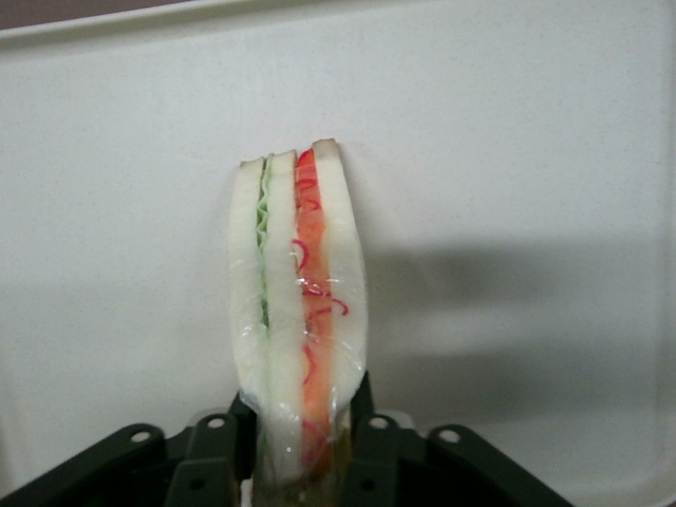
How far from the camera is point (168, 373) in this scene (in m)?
0.218

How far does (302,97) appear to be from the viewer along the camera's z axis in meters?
0.190

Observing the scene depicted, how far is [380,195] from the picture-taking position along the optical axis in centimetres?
19.6

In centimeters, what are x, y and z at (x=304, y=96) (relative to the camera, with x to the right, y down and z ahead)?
(-1.7, -7.6, 19.0)

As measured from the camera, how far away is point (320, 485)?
12.2cm

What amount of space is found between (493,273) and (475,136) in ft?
0.214

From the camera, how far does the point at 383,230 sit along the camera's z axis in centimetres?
19.9

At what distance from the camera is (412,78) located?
0.610ft

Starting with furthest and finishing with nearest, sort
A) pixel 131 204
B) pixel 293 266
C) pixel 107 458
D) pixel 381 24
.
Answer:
pixel 131 204 > pixel 381 24 > pixel 293 266 > pixel 107 458

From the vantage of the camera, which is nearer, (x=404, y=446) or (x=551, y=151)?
(x=404, y=446)

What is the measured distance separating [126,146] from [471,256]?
176 millimetres

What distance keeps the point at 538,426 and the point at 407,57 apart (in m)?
0.194

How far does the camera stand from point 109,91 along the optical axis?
0.637 feet

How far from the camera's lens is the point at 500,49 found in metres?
0.182

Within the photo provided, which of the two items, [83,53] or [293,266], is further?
[83,53]

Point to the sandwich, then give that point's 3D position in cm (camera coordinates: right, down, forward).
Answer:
(299,306), at (-1.4, 1.6, 13.6)

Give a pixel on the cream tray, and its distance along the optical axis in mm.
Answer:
[507, 157], 190 mm

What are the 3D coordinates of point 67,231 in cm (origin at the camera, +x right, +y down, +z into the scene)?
(-14.0, -1.4, 20.8)
